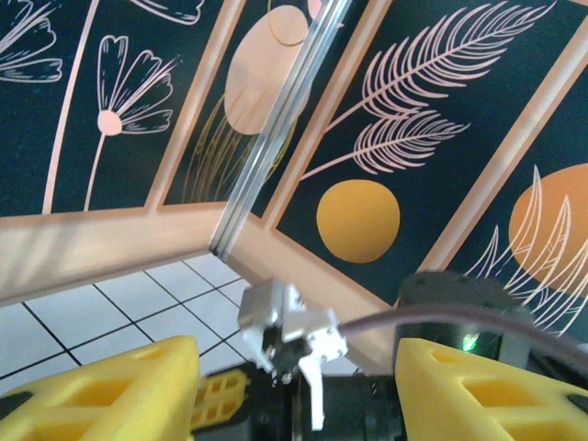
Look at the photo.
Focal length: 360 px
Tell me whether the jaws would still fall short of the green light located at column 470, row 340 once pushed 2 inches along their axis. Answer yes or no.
yes

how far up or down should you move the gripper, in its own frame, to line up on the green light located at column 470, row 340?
6.5 centimetres down

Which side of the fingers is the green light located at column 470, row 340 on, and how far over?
9.0 centimetres to the right

